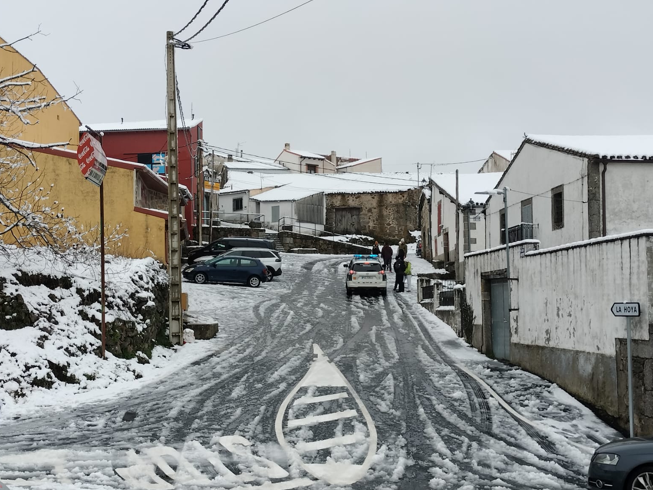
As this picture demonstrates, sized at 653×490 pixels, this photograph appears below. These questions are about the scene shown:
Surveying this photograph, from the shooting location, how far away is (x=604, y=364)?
13.2 meters

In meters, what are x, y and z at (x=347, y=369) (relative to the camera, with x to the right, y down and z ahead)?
(0.52, 3.03, 17.67)

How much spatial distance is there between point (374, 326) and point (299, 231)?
3176 centimetres

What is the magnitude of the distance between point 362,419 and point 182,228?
29238mm

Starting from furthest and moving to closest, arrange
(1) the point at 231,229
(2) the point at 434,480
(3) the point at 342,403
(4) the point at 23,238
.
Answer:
1. (1) the point at 231,229
2. (4) the point at 23,238
3. (3) the point at 342,403
4. (2) the point at 434,480

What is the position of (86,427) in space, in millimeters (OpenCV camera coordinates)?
(-4107, 3122, 12335)

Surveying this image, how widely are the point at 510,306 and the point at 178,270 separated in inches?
351

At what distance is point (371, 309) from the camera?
28.8 m

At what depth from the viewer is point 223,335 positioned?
22770 mm

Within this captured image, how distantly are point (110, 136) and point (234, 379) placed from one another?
28.9 metres

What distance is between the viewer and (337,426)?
496 inches

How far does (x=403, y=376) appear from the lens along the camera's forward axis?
16913 mm

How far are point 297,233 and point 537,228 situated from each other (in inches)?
1026

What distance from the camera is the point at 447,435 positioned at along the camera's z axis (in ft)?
39.9

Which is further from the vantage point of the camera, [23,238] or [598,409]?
[23,238]

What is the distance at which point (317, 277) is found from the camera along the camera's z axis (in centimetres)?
3866

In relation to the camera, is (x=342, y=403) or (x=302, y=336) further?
(x=302, y=336)

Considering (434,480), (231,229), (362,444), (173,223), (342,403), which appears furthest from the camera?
(231,229)

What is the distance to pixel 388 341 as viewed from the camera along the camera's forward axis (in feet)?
72.1

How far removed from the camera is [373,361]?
61.6 feet

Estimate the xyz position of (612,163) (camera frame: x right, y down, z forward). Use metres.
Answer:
(9.05, -2.56, 23.16)

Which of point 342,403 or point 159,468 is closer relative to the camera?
point 159,468

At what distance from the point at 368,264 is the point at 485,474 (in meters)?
22.7
